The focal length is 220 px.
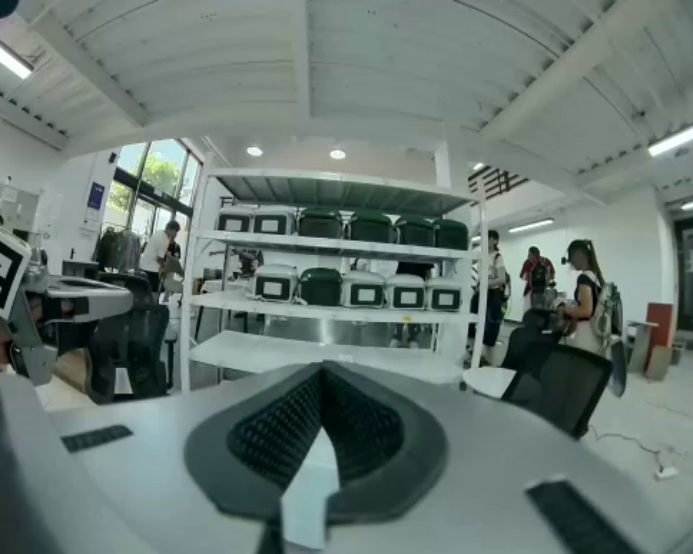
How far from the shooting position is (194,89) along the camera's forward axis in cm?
126.8

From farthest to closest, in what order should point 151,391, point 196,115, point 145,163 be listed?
1. point 145,163
2. point 196,115
3. point 151,391

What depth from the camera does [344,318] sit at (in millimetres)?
1250

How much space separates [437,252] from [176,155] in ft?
21.695

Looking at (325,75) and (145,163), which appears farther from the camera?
(145,163)

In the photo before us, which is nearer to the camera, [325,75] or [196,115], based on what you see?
[325,75]

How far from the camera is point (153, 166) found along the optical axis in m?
3.607

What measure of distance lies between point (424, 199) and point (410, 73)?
3.497 ft

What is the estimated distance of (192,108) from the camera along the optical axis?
4.913ft

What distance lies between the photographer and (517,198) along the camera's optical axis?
3.447m

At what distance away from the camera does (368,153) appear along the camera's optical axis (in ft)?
14.973

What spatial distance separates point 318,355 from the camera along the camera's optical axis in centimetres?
155.7

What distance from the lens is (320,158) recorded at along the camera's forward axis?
185.10 inches

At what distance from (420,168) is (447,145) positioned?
327.5cm

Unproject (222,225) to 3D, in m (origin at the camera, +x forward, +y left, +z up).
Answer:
(1.337, 0.868, 0.354)

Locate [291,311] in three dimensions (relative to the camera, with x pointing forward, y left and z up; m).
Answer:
(1.213, 0.314, -0.201)

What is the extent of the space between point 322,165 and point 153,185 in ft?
13.995

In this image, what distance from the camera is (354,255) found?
180.2 centimetres

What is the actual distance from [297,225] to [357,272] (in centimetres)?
51.8

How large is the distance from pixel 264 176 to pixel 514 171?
2.812 metres

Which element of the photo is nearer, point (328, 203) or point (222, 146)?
point (328, 203)

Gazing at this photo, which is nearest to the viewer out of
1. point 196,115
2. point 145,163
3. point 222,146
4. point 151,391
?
point 151,391

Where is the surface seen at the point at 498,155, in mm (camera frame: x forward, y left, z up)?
(1992, -1773, 1324)
